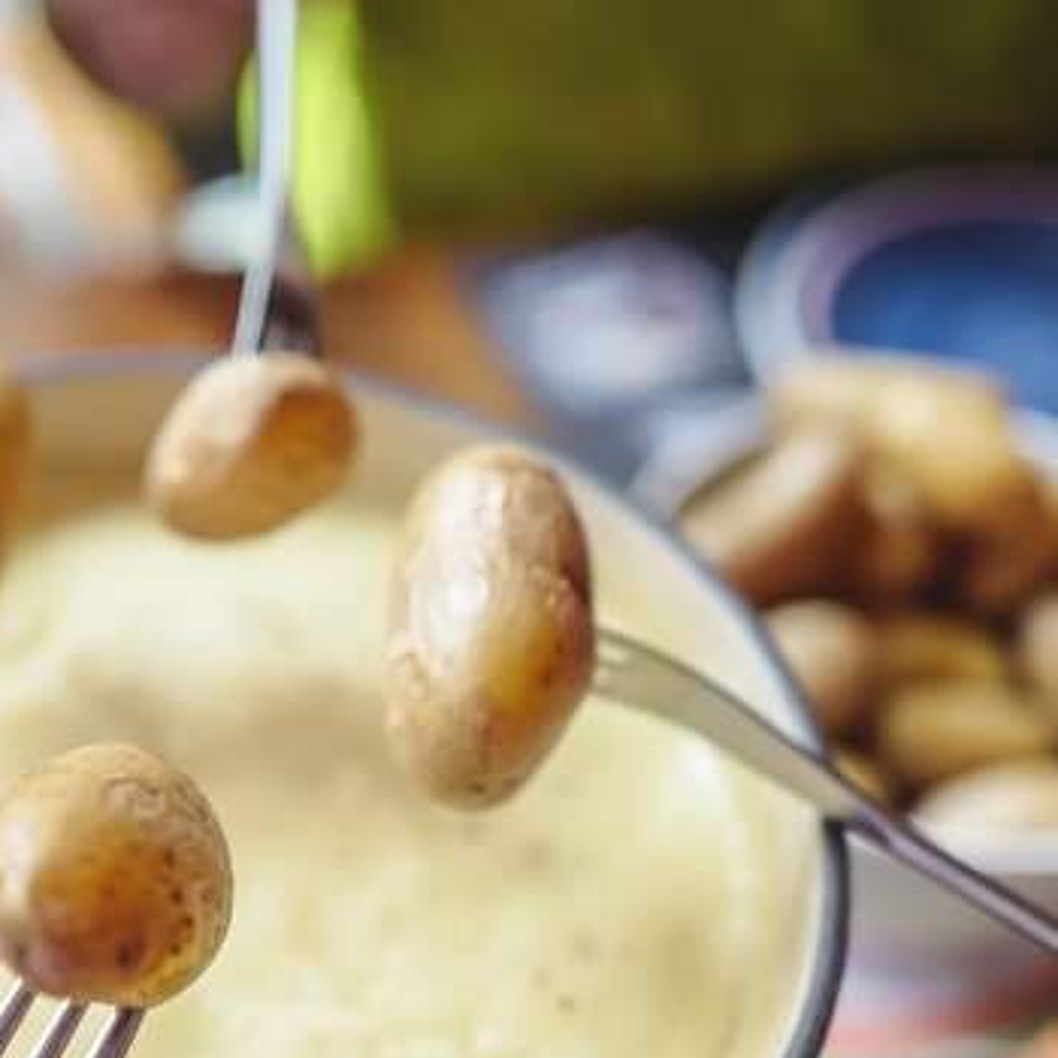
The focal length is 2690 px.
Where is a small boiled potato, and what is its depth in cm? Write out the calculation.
Pixel: (485, 624)
Edges: (464, 805), (506, 445)
Span in pixels = sqrt((506 - 464)**2 + (805 - 445)**2) = 362 px
Real span ~ 5.7 cm
Depth = focal length * real span / span in pixels = 2690 * 5.7 / 362 = 42.4 cm
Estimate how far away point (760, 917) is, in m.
0.485
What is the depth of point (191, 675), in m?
0.518
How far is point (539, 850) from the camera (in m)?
0.490
